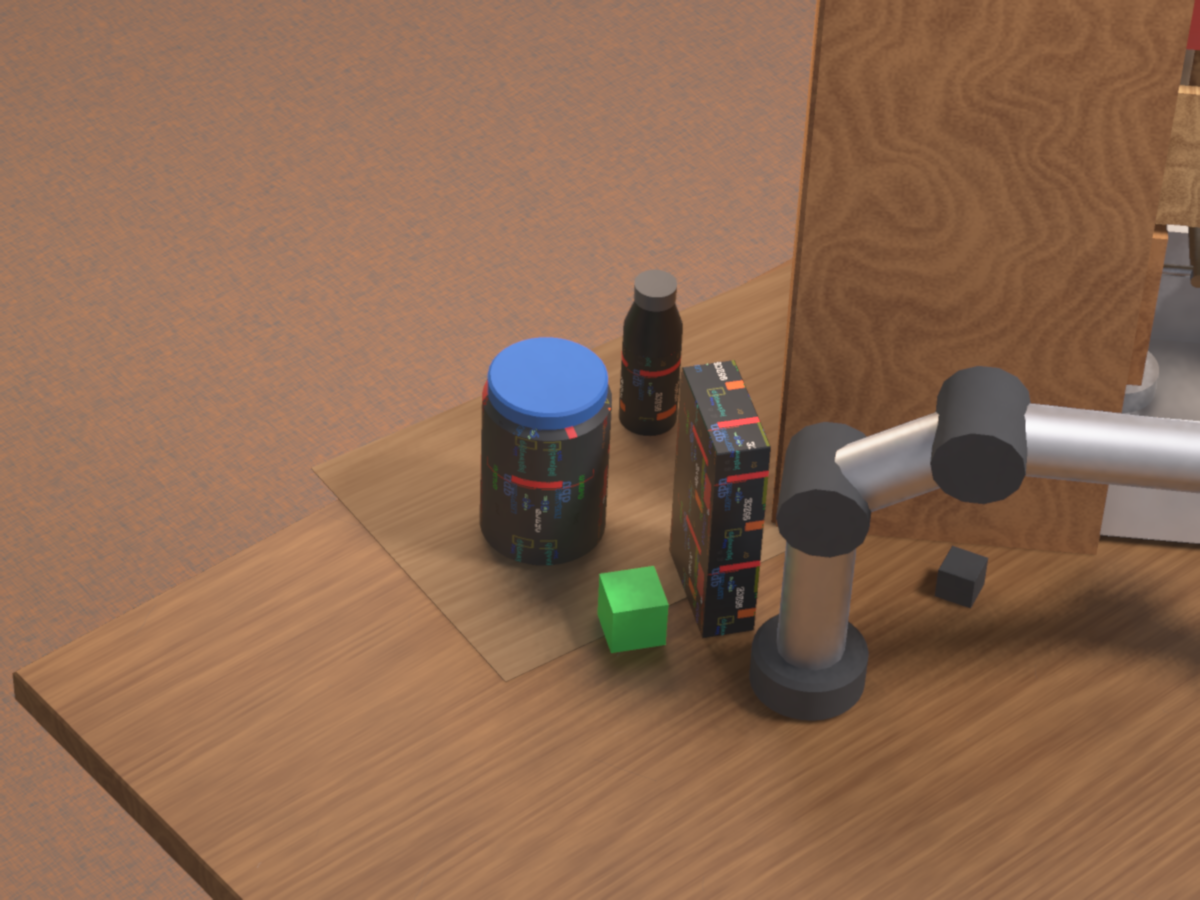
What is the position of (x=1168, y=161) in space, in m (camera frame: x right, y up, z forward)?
(0.363, 0.184, 2.352)

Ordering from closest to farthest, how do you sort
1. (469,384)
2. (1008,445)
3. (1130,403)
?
(1008,445), (1130,403), (469,384)

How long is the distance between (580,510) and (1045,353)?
332mm

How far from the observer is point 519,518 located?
2507mm

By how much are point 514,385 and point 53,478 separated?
143.1cm

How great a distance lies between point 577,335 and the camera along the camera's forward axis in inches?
157.42

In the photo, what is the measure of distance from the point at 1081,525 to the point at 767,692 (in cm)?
27.2

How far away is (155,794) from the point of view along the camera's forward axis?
2.375 meters

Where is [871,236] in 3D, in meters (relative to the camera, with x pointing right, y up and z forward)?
(0.176, 0.139, 2.398)

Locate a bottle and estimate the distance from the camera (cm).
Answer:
(651, 356), 259.3 cm

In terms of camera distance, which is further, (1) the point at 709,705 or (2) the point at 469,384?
(2) the point at 469,384

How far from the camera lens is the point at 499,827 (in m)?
2.364

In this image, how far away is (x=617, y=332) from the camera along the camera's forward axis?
4005 millimetres

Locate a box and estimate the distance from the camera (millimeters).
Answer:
(719, 498), 2408 millimeters

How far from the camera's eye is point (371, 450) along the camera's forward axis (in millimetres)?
2622

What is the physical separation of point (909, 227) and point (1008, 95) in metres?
0.123

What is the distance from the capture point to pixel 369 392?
391.8cm

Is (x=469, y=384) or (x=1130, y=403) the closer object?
(x=1130, y=403)

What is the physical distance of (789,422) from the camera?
2.512 meters
